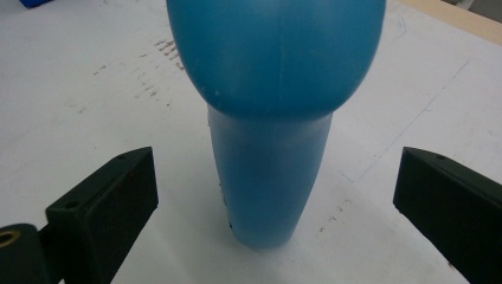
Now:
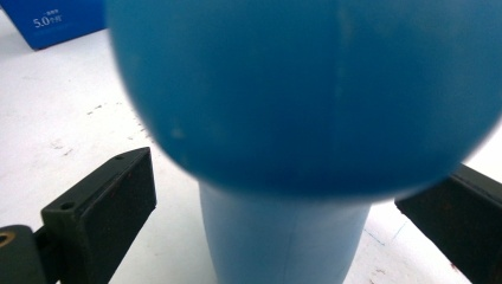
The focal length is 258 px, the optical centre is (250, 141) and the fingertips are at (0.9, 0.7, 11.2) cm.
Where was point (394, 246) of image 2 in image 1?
[361, 183]
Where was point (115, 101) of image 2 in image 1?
[118, 61]
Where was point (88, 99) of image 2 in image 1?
[91, 60]
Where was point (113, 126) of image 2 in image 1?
[119, 85]
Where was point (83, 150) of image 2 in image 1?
[95, 108]
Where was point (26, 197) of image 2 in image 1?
[52, 148]
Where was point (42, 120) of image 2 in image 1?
[51, 80]
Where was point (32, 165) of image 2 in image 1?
[52, 121]
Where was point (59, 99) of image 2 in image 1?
[64, 60]
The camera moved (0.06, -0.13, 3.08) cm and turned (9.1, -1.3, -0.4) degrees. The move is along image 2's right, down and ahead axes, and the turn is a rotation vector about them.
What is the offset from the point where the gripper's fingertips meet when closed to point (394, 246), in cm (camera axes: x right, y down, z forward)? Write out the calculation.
Same point in image 1: (361, 183)
Lens distortion: small
Without the rotation = (361, 183) rotated by (-9.1, 1.3, 0.4) degrees = (372, 228)
Disparity in x = 372 − 394 = -22 px
Pixels from centre = 372 − 250 = 122 px
Depth = (focal length × move right − pixels from centre × move ahead) / disparity = (258 × 0.06 − 122 × 3.08) / (-22) = (15.48 − 375.76) / (-22) = -360.28 / (-22) = 16.4 cm
Right of the camera ≈ 9.3 cm
Down from the camera ≈ 6.8 cm
From the fingertips = (right, down, depth) − fingertips = (9.3, 6.8, 16.4) − (0.9, 0.7, 11.2) = (8.4, 6.1, 5.2) cm
Would the fingertips close on that exact spot? no
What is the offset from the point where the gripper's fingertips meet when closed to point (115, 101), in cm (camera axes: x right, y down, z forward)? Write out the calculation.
Same point in image 1: (118, 61)
Lens distortion: small
Without the rotation = (118, 61) rotated by (-9.1, 1.3, 0.4) degrees = (130, 104)
Disparity in x = 130 − 115 = 15 px
Pixels from centre = 130 − 250 = -120 px
Depth = (focal length × move right − pixels from centre × move ahead) / disparity = (258 × 0.06 − (-120) × 3.08) / 15 = (15.48 − (-369.6)) / 15 = 385.08 / 15 = 25.7 cm
Right of the camera ≈ -13.6 cm
Down from the camera ≈ -4.1 cm
From the fingertips = (right, down, depth) − fingertips = (-13.6, -4.1, 25.7) − (0.9, 0.7, 11.2) = (-14.5, -4.8, 14.5) cm
Would the fingertips close on that exact spot? no
